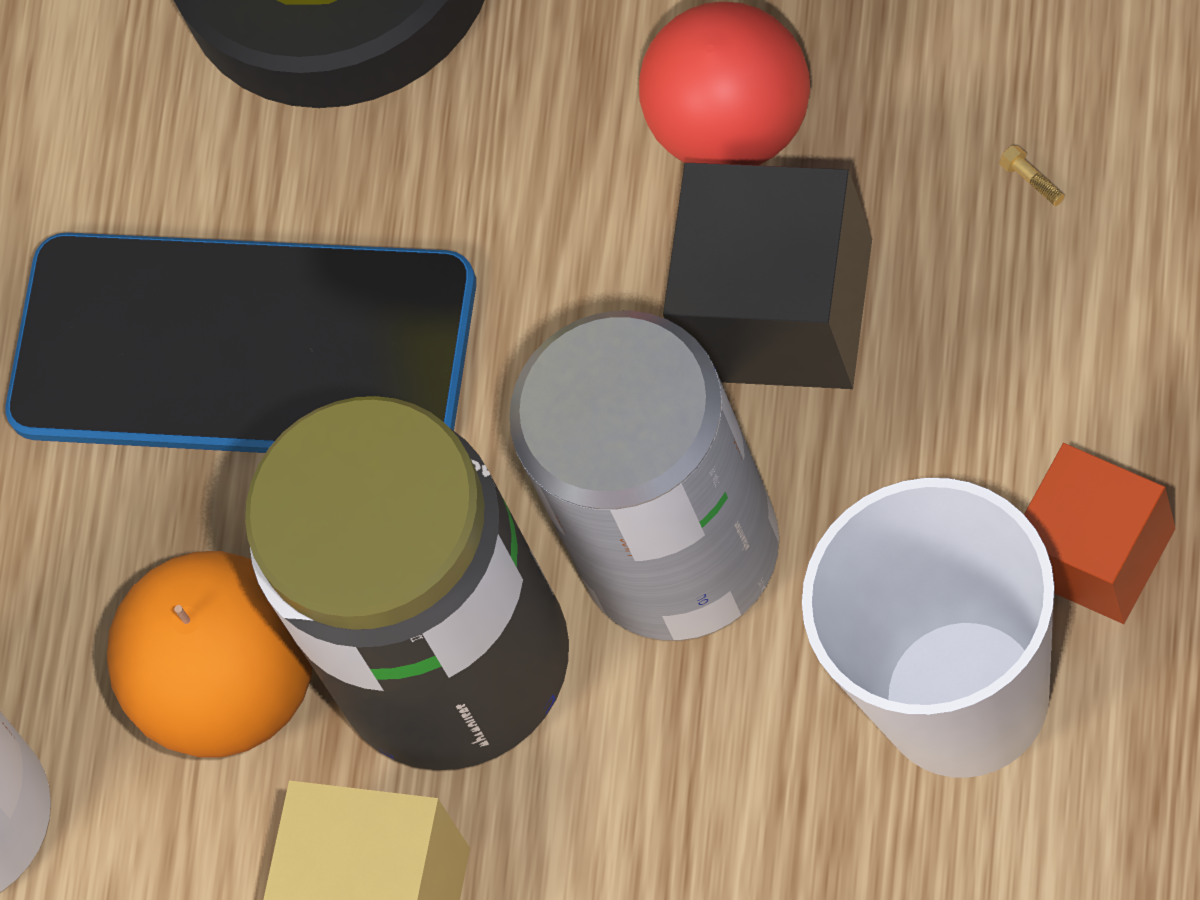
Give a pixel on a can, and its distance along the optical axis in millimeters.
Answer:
(645, 474), 1688 millimeters

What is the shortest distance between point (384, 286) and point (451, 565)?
20.8 cm

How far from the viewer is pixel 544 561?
5.961 ft

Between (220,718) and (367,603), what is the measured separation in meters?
0.115

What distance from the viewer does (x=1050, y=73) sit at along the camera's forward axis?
1.851m

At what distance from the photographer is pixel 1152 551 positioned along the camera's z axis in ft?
5.792

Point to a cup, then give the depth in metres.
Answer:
[937,621], 1.774 metres

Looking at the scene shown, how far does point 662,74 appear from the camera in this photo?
1821 mm

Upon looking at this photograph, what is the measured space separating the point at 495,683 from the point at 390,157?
227 mm

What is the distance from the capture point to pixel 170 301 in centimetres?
187.0

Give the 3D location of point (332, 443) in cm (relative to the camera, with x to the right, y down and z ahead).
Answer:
(-8.2, -0.2, 169.3)

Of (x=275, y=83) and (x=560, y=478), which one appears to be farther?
(x=275, y=83)

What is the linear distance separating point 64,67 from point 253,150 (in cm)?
7.8

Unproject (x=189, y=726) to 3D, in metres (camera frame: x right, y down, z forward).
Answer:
(-0.131, 0.088, 1.768)

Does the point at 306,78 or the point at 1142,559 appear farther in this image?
the point at 306,78

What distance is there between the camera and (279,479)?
1692 mm

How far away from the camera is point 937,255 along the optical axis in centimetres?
183.3

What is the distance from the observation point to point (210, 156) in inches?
74.74
